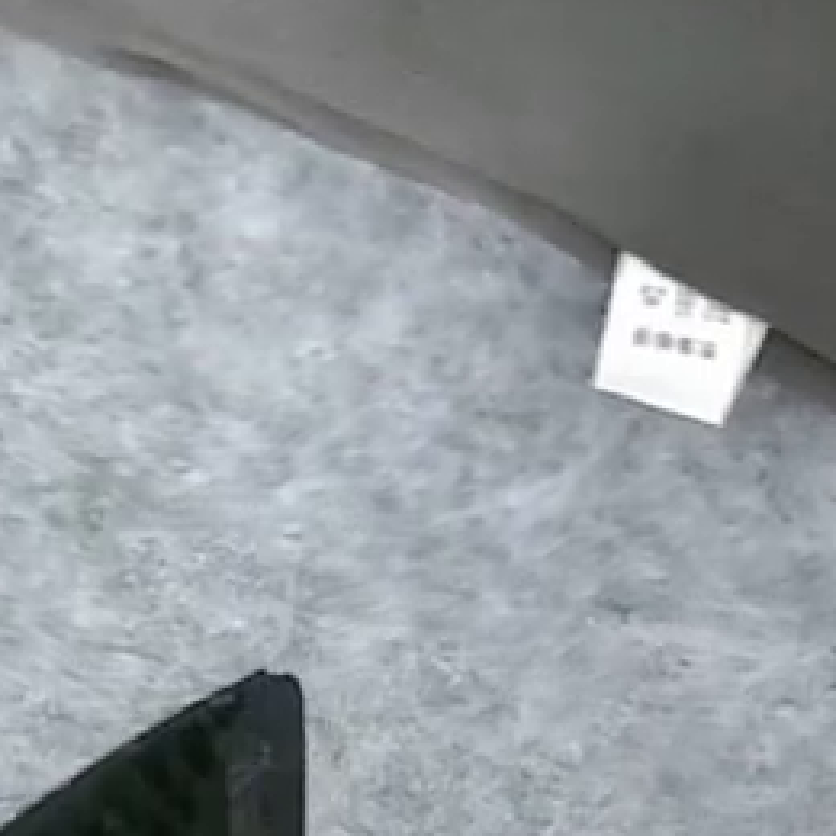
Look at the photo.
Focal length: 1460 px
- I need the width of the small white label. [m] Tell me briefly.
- 0.016 metres
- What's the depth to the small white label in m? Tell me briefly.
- Somewhere near 0.152 metres.
